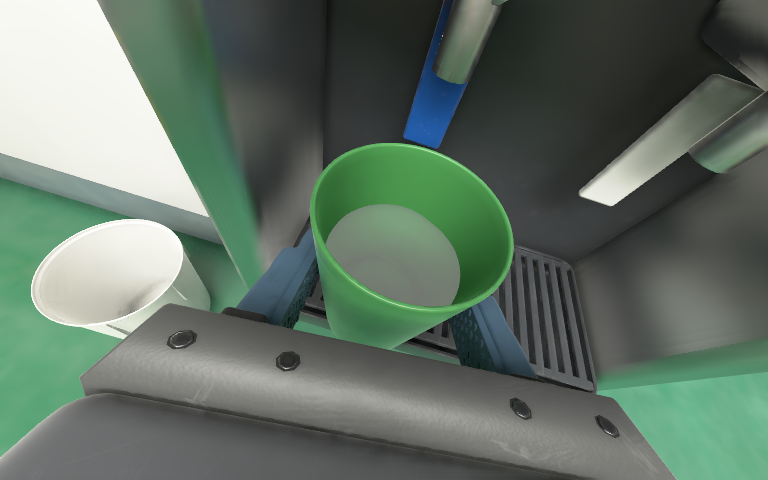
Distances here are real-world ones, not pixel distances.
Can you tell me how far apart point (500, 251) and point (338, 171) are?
69mm

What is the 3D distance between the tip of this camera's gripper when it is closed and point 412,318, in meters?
0.07

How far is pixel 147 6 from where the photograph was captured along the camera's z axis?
67 mm

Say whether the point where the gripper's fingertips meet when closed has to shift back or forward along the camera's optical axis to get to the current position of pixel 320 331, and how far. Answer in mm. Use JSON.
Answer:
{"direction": "forward", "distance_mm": 100}

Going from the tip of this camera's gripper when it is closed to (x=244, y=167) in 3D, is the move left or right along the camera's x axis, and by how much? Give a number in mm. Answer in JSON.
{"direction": "left", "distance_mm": 61}

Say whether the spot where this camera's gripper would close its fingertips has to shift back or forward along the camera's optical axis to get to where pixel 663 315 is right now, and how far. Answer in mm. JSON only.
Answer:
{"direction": "forward", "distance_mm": 21}

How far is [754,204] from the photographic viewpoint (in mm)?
147

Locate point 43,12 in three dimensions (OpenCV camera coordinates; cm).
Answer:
(-51.7, -34.6, 41.6)

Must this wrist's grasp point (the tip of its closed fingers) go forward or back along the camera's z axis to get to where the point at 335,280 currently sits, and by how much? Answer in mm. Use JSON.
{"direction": "back", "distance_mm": 66}

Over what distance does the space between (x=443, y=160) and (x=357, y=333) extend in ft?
0.28

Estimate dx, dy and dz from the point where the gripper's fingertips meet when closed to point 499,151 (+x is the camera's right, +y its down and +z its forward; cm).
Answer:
(7.8, -7.1, 3.7)

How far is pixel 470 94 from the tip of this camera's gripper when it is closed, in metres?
0.11

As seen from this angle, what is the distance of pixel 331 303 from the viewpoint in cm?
11.5

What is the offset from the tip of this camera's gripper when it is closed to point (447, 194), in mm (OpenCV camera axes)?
(28, -32, -24)

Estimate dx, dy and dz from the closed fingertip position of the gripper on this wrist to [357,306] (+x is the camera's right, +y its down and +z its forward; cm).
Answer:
(-1.1, 1.2, -6.2)

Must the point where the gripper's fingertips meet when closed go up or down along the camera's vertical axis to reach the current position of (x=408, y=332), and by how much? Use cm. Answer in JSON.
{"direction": "down", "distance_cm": 2.5}

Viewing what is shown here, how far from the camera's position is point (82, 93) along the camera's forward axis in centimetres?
52.7

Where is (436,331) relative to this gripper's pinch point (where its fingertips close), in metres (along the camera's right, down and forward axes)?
(0.035, 0.054, 0.040)

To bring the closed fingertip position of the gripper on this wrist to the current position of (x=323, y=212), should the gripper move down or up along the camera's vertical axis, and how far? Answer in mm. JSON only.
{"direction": "up", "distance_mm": 21}

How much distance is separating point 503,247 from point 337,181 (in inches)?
2.70
